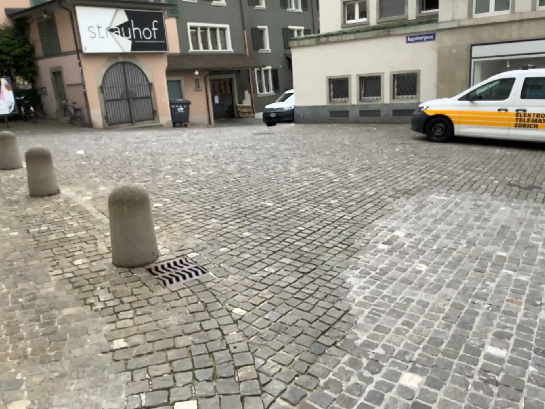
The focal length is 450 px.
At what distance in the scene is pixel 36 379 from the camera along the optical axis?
2.35 meters

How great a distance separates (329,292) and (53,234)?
3.03m

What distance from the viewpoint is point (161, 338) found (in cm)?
273

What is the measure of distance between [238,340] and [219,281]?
86cm

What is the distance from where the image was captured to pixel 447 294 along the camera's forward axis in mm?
3355

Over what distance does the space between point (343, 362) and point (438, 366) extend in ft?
1.72

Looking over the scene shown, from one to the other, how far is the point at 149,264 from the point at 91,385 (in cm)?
162

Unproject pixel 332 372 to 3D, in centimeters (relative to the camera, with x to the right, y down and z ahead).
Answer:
(34, 90, 241)

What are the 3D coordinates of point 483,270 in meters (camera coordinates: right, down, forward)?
(1.83, 0.56, 3.83)

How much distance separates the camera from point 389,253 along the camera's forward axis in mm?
4164

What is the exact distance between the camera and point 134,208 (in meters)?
3.81

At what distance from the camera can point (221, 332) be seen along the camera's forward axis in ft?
9.14

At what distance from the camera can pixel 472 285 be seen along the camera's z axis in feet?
11.5

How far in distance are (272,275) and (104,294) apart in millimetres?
1282

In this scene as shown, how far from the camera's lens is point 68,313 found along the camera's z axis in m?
3.06

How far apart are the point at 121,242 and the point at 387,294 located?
220 cm

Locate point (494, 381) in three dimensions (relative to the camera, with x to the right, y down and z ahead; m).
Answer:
(1.20, 0.93, 2.39)

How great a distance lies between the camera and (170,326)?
9.43ft
